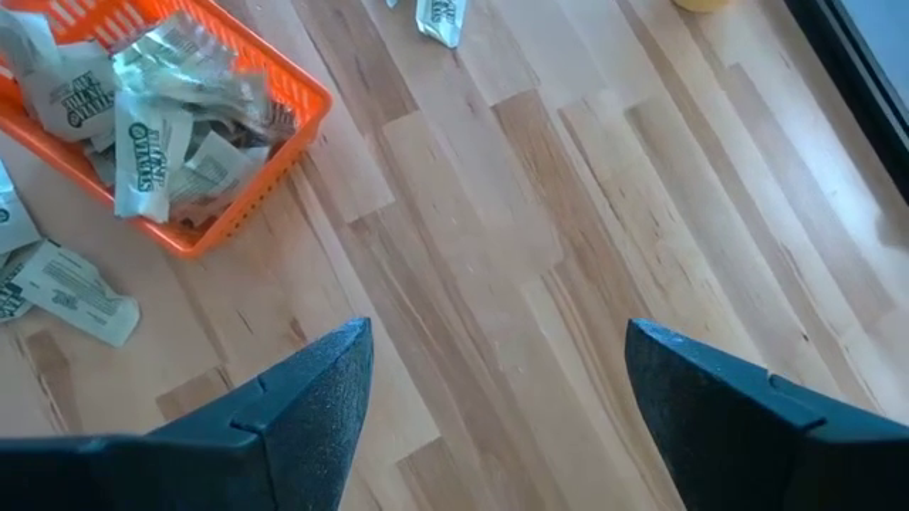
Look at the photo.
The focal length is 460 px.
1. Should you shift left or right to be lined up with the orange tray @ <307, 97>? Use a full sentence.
In this image, the orange tray @ <307, 97> sits on the gripper's left.
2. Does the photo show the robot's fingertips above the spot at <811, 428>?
Yes.
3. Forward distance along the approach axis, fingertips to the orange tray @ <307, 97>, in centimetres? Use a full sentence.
The approach-axis offset between the TCP and the orange tray @ <307, 97> is 17.6 centimetres.
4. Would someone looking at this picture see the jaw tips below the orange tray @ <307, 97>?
Yes.
